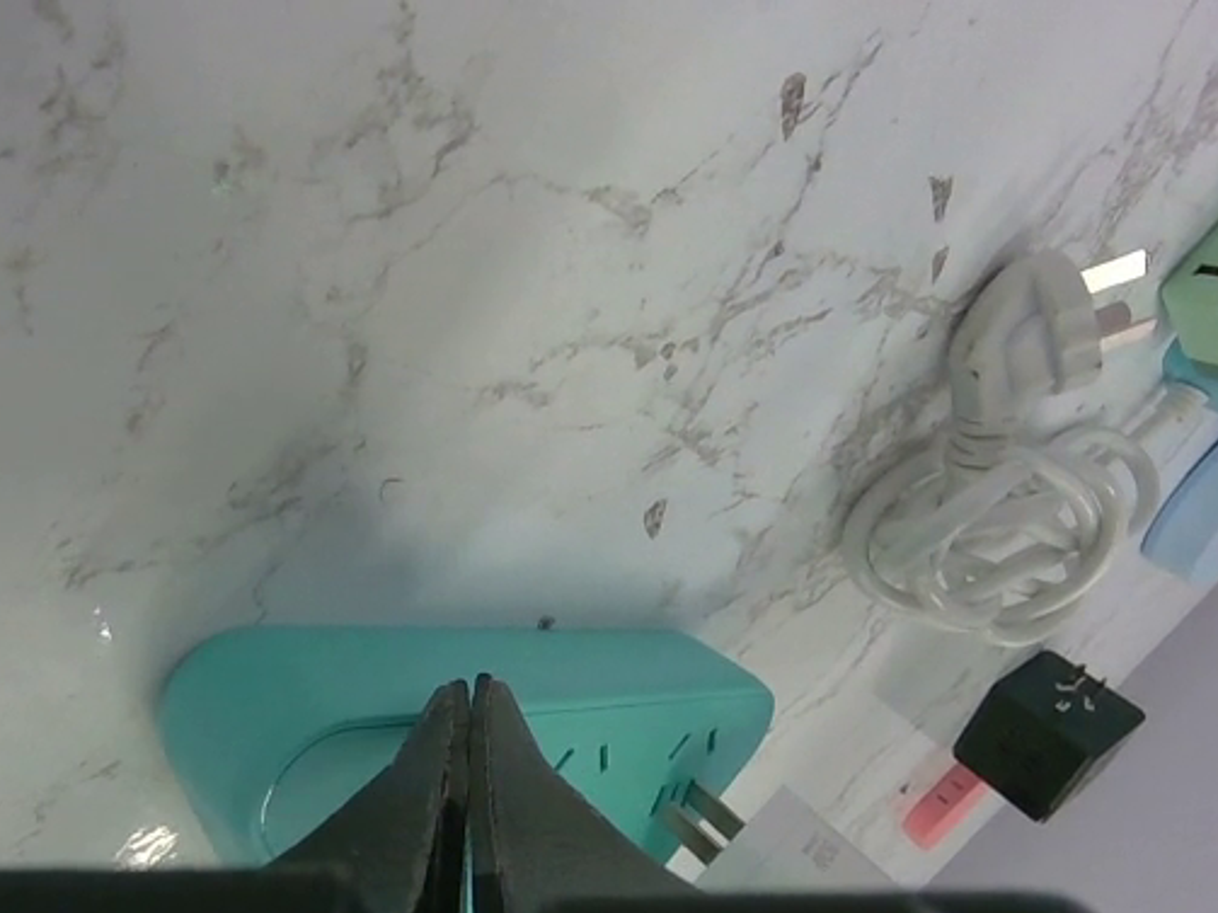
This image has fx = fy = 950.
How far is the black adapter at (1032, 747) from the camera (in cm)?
51.3
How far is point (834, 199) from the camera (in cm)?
18.1
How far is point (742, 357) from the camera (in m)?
0.19
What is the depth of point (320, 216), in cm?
12.2
